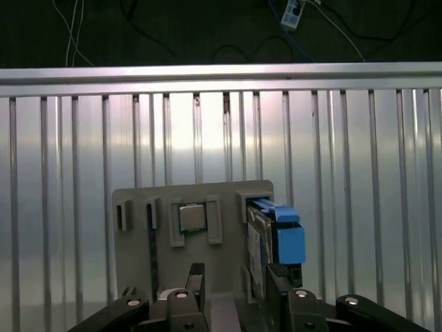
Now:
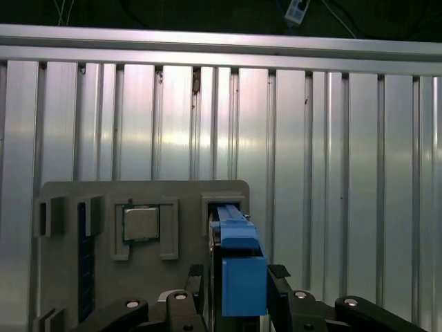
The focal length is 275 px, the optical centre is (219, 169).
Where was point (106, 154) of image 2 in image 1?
[159, 164]
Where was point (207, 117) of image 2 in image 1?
[236, 131]
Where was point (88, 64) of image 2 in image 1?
[140, 95]
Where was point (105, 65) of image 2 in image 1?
[154, 95]
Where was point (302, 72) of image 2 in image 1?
[309, 91]
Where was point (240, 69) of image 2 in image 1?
[260, 92]
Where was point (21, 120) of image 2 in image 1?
[91, 142]
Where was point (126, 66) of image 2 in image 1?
[171, 94]
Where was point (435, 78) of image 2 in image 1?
[414, 90]
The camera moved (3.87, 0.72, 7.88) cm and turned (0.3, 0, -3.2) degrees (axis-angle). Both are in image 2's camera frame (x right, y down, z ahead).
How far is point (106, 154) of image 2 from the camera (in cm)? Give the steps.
Same point in image 1: (159, 164)
Lens distortion: small
Without the rotation = (159, 164) rotated by (-0.3, 0, 3.2) degrees = (159, 162)
Shift in x = 159 − 106 = 53 px
Pixels from centre = 159 − 219 = -60 px
Depth = (focal length × move right − pixels from centre × move ahead) ÷ shift = (275 × 3.87 − (-60) × 7.88) ÷ 53 = (1064.25 − (-472.8)) ÷ 53 = 1537.05 ÷ 53 = 29.0 cm
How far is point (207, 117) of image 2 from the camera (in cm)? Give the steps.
Same point in image 1: (236, 131)
Lens distortion: small
Without the rotation = (236, 131) rotated by (-0.3, 0, 3.2) degrees = (238, 133)
Shift in x = 238 − 207 = 31 px
Pixels from centre = 238 − 219 = 19 px
Depth = (focal length × move right − pixels from centre × move ahead) ÷ shift = (275 × 3.87 − 19 × 7.88) ÷ 31 = (1064.25 − 149.72) ÷ 31 = 914.53 ÷ 31 = 29.5 cm
